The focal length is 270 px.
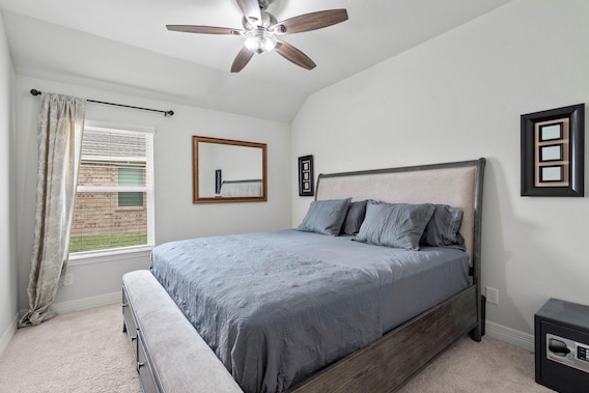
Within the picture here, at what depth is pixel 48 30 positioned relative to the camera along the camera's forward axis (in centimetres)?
238

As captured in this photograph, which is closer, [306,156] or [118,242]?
[118,242]

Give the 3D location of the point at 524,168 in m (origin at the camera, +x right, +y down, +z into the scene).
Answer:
(1.82, -0.22, 2.23)

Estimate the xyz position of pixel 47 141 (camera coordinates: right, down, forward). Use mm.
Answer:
(-2500, -554, 2637)

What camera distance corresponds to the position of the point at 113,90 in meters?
3.08

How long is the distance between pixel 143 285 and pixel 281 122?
11.1ft

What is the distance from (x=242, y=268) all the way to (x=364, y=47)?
8.57 feet

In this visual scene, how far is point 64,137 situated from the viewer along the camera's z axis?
8.88ft

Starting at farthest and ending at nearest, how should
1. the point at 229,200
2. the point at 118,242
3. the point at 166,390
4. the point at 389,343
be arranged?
the point at 229,200
the point at 118,242
the point at 389,343
the point at 166,390

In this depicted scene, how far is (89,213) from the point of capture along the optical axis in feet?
10.0

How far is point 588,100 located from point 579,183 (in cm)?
59

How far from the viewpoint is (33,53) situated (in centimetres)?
248

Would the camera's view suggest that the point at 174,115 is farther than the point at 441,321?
Yes

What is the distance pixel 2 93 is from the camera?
2148 mm

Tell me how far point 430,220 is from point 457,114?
42.3 inches

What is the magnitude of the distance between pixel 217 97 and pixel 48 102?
181 centimetres

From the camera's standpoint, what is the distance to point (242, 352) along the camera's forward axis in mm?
1030

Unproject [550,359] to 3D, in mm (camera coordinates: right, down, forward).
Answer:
(1603, 1026, 1756)

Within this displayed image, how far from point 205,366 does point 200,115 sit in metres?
3.39

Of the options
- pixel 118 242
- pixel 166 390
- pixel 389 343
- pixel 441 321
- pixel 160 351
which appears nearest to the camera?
pixel 166 390

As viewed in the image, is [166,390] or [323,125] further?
[323,125]

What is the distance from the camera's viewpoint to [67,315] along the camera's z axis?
269 centimetres

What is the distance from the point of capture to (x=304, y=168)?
442cm
